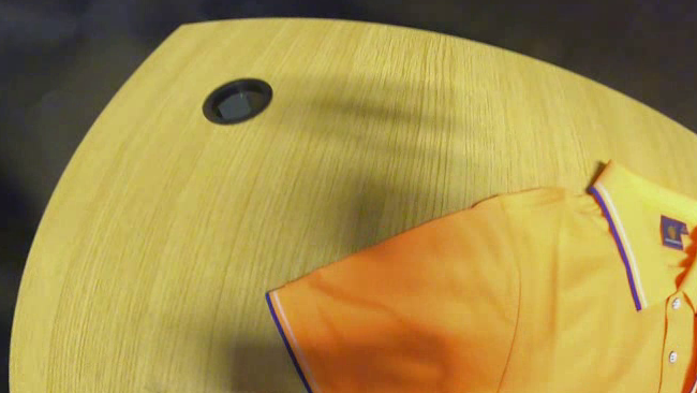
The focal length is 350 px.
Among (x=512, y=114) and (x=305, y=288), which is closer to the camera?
(x=305, y=288)

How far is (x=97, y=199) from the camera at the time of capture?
0.687 ft

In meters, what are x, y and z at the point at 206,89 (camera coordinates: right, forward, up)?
(-0.117, 0.258, 0.106)

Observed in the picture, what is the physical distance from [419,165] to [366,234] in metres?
0.063

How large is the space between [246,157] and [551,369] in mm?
243

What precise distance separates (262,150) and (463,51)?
0.687ft

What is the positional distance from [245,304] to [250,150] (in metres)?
0.113

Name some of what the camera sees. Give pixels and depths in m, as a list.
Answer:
- collar (619, 236): 0.190 m
- wooden table (175, 221): 0.198 m
- orange polo shirt (539, 318): 0.164 m

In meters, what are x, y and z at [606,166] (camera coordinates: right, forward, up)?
(0.205, 0.221, 0.040)

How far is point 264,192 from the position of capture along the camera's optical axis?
206 millimetres

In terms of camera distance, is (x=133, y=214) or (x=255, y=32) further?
(x=255, y=32)

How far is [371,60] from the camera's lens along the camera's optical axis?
0.269 m

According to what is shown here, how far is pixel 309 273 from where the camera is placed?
181 millimetres

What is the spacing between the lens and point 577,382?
0.462 feet

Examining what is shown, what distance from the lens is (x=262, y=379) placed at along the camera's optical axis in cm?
15.2

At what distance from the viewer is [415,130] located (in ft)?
0.755

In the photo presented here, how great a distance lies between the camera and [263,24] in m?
0.308

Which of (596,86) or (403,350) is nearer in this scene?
(403,350)
